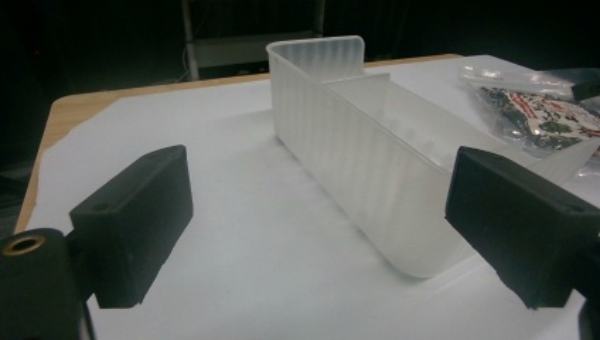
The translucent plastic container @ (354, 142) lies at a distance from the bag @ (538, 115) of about 32 cm.
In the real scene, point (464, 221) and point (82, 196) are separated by 27 cm, point to point.
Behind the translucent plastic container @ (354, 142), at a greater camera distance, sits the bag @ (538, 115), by 18 cm.
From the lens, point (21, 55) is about 113 cm away.
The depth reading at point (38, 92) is 122 cm.
